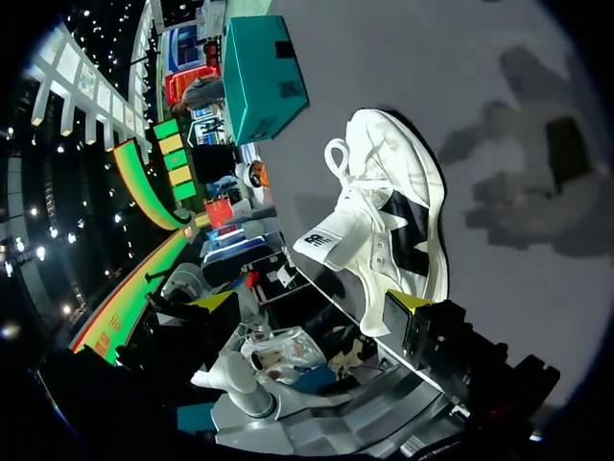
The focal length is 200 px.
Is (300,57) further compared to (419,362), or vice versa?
(300,57)

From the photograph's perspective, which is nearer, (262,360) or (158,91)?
(262,360)

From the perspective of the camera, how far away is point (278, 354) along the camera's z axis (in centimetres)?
126.9

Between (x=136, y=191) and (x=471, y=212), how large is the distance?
8378 millimetres

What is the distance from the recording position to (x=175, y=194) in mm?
6624

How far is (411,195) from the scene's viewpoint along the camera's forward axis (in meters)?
0.199

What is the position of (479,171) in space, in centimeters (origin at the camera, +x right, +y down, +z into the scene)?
(17.4, -5.1, 14.9)

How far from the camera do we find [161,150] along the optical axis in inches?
232.60

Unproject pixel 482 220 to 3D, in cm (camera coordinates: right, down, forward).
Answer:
(18.7, -0.2, 16.1)

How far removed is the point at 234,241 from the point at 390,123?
7111 mm

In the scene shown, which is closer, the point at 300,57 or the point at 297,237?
the point at 300,57

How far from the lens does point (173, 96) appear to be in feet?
16.466

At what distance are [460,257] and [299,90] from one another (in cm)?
43.8

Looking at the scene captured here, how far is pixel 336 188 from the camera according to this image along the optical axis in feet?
1.431

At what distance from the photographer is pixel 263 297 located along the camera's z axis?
214.2cm

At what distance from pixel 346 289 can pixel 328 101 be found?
488mm

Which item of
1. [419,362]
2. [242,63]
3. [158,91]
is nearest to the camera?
[419,362]

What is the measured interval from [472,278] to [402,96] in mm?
243

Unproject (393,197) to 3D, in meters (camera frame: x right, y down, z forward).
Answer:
(0.091, -0.026, 0.205)

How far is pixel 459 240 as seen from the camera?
197mm

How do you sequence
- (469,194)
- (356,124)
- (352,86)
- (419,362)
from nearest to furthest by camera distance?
(419,362)
(469,194)
(356,124)
(352,86)

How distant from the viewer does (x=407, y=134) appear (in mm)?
195

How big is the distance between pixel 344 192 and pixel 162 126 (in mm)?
8646
